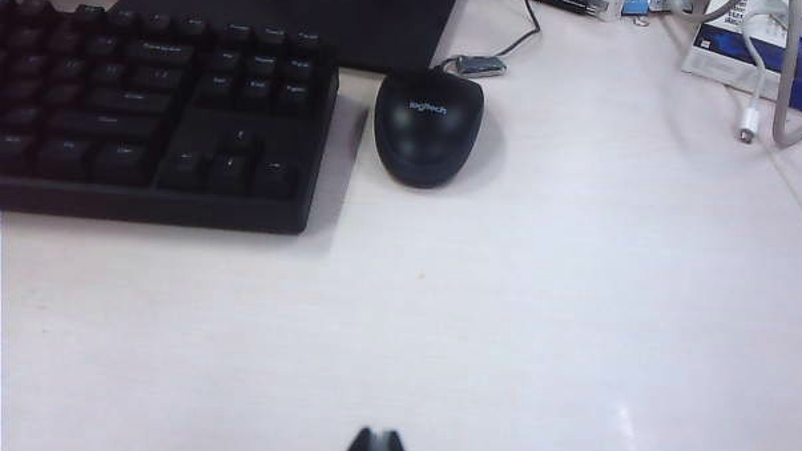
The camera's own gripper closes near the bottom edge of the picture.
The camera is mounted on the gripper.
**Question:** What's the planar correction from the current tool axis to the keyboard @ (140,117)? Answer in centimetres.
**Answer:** 13.3cm to the left / 2.8cm down

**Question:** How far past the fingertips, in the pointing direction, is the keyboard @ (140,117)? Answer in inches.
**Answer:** 8.0in

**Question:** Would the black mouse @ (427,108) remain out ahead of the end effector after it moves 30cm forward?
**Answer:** nope

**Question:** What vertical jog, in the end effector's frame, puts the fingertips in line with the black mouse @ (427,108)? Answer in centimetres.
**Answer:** 3.7cm down

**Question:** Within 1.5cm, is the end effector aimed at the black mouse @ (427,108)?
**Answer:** nope

